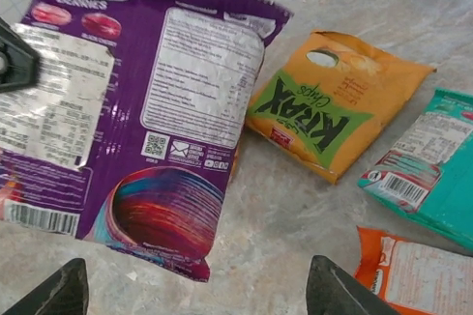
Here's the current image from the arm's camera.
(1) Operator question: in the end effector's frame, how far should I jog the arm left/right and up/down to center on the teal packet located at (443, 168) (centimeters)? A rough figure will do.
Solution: 21 centimeters right; 9 centimeters down
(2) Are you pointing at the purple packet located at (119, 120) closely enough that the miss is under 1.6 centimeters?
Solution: nope
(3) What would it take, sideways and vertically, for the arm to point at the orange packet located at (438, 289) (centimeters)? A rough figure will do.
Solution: 18 centimeters right; 14 centimeters down
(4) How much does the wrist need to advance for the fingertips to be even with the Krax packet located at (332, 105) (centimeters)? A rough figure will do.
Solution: 33 centimeters
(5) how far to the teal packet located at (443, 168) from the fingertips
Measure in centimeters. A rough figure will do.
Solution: 32 centimeters
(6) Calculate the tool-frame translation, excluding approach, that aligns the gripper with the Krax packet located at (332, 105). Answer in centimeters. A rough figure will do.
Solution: 15 centimeters right; 8 centimeters down
